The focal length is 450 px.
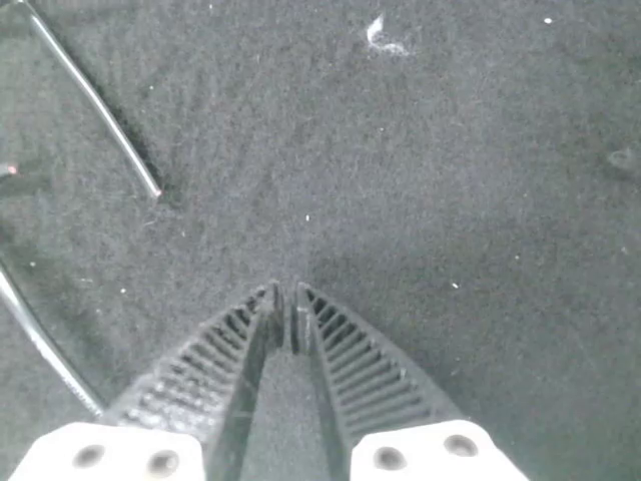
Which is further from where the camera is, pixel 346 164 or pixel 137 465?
pixel 346 164

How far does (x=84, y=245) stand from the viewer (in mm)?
136

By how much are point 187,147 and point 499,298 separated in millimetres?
99

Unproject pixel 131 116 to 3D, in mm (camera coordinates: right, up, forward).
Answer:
(-55, 35, 136)

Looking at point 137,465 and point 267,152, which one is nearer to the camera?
point 137,465

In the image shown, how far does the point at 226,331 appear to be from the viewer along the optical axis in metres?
0.107

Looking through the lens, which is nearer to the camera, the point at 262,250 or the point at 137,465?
the point at 137,465

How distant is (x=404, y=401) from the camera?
8.8cm

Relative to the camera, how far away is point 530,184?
127 mm

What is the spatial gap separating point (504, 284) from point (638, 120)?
5.8 cm

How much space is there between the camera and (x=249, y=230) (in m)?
0.132

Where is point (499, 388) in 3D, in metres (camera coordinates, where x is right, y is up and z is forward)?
(0.050, -0.042, 0.125)

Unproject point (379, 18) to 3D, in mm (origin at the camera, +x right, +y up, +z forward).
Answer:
(18, 63, 132)

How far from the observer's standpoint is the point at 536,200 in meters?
0.126

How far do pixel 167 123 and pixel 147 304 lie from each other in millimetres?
54

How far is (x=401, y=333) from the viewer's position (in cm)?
12.7

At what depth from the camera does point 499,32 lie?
5.29 inches

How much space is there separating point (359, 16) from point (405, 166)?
0.151 feet

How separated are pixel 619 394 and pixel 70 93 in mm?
178

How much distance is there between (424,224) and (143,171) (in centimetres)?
8.3

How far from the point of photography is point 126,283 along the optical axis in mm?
134
